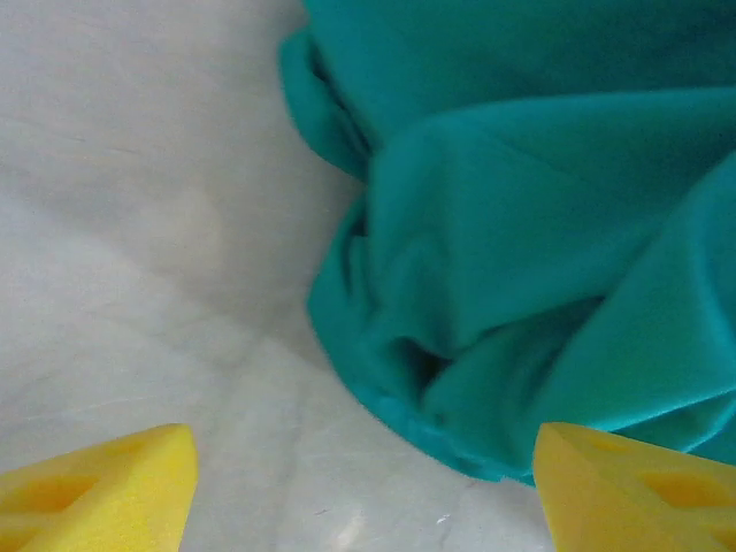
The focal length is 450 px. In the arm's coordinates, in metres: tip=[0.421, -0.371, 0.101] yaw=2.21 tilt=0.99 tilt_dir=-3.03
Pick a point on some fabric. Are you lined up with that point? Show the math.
Fabric: pixel (527, 270)
Going straight down, the gripper lands at: (227, 446)
Error right in the image ~ 0.057 m
Error up in the image ~ 0.050 m
Image right, in the arm's axes = (cos(yaw), sin(yaw)) = (cos(2.21), sin(2.21)) = (-0.597, 0.803)
Image up, in the arm's axes = (-sin(yaw), cos(yaw)) = (-0.803, -0.597)
Move = error right * image right + error up * image up = 0.057 * (-0.597, 0.803) + 0.050 * (-0.803, -0.597) = (-0.074, 0.016) m
New position = tip + move = (0.421, -0.371) + (-0.074, 0.016) = (0.347, -0.355) m
Distance to move = sqrt((-0.074)**2 + 0.016**2) = 0.076 m
Lined up (within 0.02 m)? 0.076 >= 0.02, so no
